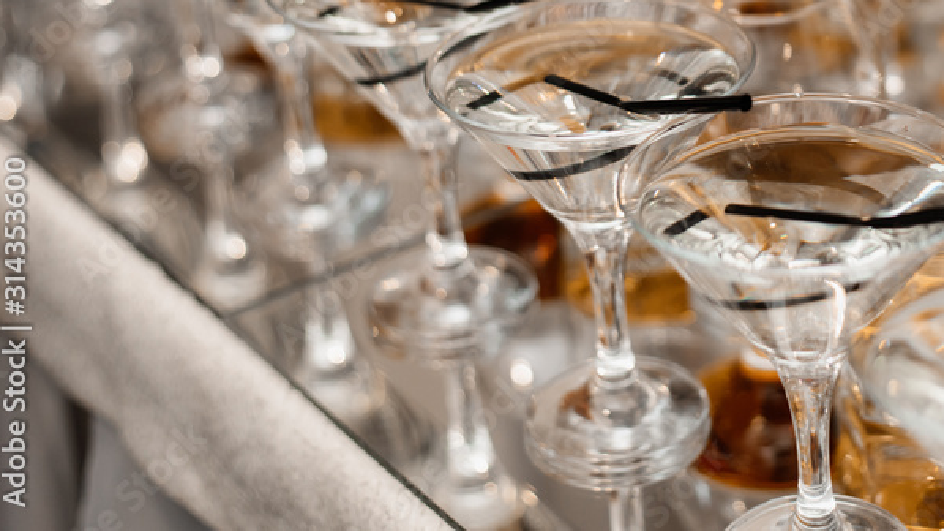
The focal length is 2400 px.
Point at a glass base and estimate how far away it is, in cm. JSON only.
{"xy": [619, 427], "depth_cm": 81.7}
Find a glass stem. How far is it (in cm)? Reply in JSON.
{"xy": [608, 304], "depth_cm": 82.0}
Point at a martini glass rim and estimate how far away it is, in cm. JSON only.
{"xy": [823, 127], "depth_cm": 74.3}
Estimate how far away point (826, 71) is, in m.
0.882
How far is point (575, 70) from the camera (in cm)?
78.3
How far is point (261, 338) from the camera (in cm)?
90.6
